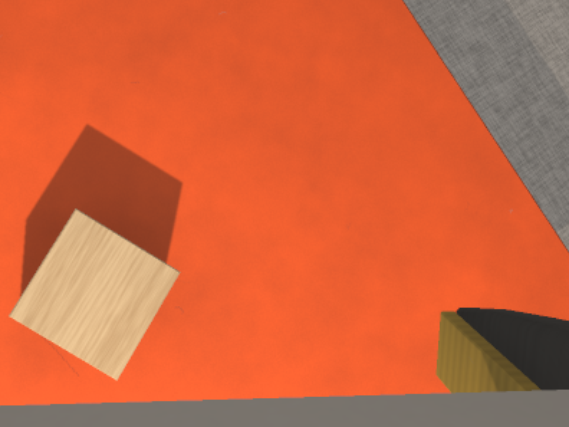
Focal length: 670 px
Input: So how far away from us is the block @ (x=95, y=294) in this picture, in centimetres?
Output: 27.8 centimetres
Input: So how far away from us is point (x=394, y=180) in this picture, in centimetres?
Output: 38.3 centimetres
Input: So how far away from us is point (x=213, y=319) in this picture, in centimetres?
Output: 34.6 centimetres
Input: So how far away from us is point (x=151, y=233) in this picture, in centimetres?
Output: 34.0 centimetres
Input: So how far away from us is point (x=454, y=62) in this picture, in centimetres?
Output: 126.8 centimetres
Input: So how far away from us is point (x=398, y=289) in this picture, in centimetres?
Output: 37.8 centimetres
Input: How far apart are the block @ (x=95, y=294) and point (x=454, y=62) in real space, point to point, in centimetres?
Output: 110.2 centimetres
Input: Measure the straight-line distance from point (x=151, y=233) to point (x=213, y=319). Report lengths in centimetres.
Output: 5.5 centimetres
